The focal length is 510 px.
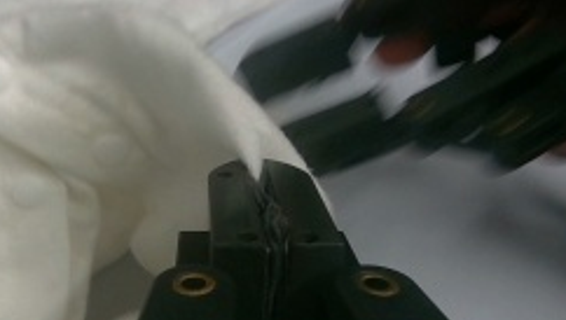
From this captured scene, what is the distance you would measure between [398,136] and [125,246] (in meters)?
0.097

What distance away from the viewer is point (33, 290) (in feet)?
0.441

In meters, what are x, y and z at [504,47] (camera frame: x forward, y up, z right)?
(0.152, 0.031, 0.060)

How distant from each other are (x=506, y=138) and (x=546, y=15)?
39mm

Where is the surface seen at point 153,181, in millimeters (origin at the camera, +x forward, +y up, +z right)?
(148, -6, -39)

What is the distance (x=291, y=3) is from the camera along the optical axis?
1.092 feet

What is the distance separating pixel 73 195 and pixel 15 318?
0.125ft

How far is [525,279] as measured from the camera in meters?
0.253

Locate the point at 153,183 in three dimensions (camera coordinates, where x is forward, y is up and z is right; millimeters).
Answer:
(148, -7, -39)

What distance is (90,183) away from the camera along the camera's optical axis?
0.142m

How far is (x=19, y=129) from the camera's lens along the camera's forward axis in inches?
5.06

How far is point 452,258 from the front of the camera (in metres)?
0.243

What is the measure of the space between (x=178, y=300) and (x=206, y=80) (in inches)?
2.57

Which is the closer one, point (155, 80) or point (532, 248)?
point (155, 80)

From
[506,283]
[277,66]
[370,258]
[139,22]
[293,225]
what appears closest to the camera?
[293,225]

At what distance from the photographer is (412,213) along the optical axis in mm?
251

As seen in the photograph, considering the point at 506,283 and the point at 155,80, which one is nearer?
the point at 155,80

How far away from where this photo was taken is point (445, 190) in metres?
0.272

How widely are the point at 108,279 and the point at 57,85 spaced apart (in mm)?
76

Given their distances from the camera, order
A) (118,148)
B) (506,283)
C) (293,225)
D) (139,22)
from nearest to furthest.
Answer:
1. (293,225)
2. (139,22)
3. (118,148)
4. (506,283)

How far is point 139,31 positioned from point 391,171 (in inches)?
6.78

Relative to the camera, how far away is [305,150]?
159 mm
